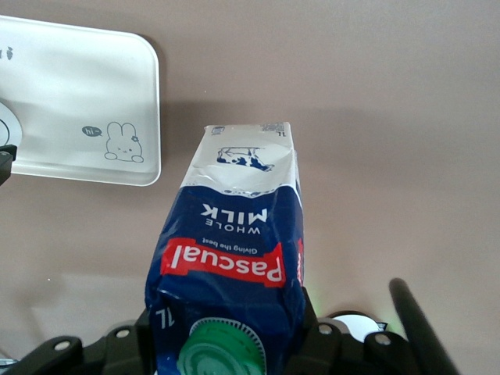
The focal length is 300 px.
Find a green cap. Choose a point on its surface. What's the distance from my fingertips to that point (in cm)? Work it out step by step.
Where the fingertips would meet: at (232, 298), depth ≈ 16.4 cm
Green cap: at (217, 349), depth ≈ 10.4 cm
Forward = object depth - fingertip depth = 10.4 - 16.4 = -6.0 cm
Right of the fingertips ≈ -0.1 cm
Down from the fingertips ≈ -0.4 cm
Straight-line distance = √(forward² + right² + down²) = √((-6.0)² + (-0.1)² + (-0.4)²) = 6.0 cm
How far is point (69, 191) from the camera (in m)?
0.501
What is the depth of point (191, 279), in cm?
11.7
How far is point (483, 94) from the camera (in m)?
0.419
